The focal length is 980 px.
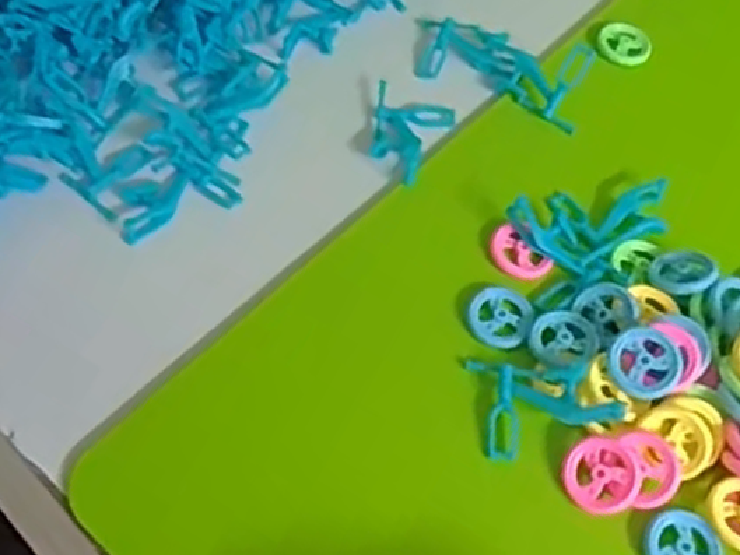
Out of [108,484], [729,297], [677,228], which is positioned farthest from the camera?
[677,228]

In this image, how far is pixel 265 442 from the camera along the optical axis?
39.9cm

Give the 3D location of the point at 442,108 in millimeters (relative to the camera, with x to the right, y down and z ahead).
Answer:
(37, -86, 496)

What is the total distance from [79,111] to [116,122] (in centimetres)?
1.8

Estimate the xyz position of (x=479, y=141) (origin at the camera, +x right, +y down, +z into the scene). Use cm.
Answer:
(5.4, -6.8, 48.6)

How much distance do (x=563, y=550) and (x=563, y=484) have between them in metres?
0.025

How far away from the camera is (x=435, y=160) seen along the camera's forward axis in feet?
1.561

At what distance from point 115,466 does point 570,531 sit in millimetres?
177

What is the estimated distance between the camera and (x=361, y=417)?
408 millimetres

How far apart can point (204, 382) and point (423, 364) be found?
0.091m

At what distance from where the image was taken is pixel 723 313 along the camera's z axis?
421 mm

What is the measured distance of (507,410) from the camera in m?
0.405

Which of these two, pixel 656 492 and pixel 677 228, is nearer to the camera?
pixel 656 492

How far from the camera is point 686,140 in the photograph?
0.497 metres

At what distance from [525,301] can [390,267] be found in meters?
0.061

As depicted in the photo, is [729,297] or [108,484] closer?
[108,484]

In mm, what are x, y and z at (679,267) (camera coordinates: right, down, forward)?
(138, -5, 440)

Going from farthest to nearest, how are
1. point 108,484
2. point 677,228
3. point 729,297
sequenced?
point 677,228 → point 729,297 → point 108,484

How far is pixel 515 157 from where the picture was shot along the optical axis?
48.3 cm

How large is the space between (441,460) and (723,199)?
19.9cm

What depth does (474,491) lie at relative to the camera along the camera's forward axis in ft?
1.291

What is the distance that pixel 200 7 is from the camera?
0.484 m

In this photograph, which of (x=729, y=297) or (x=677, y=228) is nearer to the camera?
(x=729, y=297)
